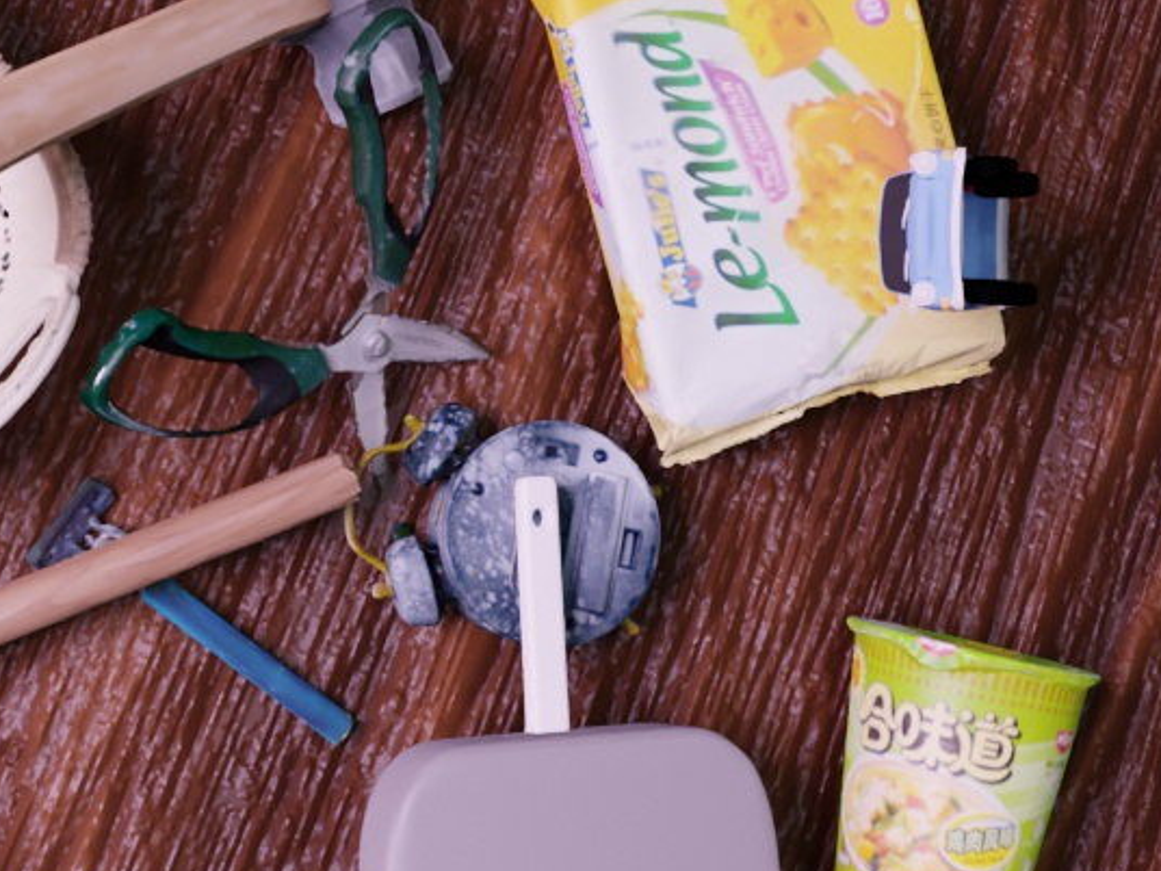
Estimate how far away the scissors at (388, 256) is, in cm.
75.6
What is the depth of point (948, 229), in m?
0.711
